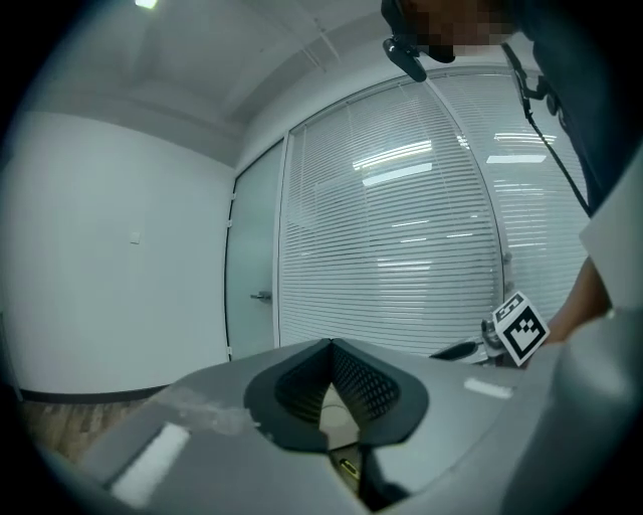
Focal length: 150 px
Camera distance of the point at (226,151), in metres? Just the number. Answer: 1.506
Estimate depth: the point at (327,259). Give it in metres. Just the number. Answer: 0.750
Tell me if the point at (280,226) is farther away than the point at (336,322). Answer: yes
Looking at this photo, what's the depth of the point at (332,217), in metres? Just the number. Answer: 0.761
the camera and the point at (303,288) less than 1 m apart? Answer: yes
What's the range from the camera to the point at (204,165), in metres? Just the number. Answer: 1.259
